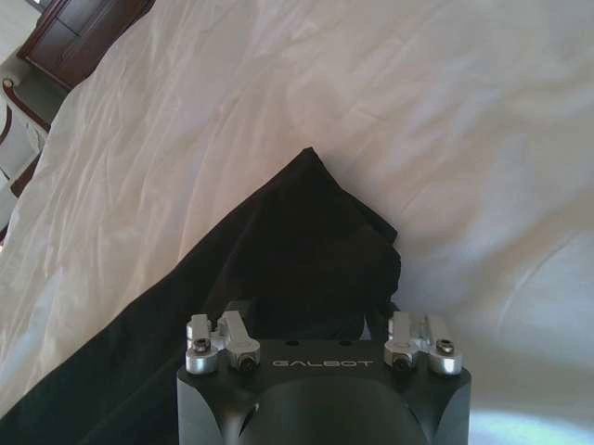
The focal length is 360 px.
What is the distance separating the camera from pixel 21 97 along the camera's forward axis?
2.444 metres

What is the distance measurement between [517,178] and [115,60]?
124.1cm

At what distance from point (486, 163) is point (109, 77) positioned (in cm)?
111.5

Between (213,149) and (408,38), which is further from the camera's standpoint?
(213,149)

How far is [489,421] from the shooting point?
0.162 m

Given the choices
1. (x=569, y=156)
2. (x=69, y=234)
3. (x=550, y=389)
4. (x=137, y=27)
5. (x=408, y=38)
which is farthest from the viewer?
(x=137, y=27)

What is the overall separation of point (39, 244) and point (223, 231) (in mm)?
582

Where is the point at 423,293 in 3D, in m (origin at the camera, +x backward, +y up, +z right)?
(-0.206, -0.039, 0.075)

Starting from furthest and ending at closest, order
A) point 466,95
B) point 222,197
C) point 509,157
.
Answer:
point 222,197
point 466,95
point 509,157

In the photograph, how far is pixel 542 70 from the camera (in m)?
0.217

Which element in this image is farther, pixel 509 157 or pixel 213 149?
pixel 213 149

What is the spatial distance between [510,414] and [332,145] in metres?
0.227

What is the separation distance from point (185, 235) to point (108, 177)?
1.004 ft

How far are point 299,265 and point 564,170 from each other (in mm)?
160

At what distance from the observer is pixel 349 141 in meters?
0.303

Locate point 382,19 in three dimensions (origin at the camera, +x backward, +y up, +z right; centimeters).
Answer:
(-33.8, 19.3, 8.4)

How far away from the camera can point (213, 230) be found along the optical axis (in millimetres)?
331

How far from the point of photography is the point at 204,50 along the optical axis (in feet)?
2.009

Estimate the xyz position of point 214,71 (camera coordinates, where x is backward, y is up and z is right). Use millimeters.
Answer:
(-551, 234, -118)

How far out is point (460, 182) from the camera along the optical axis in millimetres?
221

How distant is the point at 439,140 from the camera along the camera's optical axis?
0.806ft

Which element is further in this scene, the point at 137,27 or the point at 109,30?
the point at 109,30

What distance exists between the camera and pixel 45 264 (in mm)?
639
